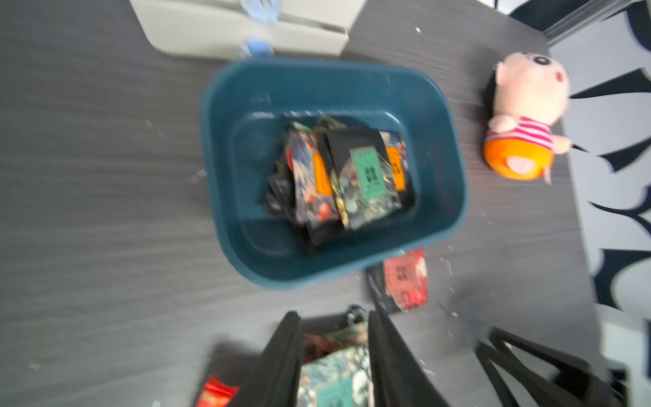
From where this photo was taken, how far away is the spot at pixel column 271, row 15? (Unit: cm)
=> It's roughly 17.4 centimetres from the lens.
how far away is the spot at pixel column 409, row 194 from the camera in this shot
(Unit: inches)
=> That's 11.1 inches.
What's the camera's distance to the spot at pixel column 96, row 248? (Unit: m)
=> Approximately 0.171 metres.
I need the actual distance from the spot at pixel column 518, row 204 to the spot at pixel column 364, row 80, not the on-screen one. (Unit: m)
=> About 0.344 metres apart.
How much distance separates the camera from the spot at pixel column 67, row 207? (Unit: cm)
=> Estimated at 16.8 centimetres.
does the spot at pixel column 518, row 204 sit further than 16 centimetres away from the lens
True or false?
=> true
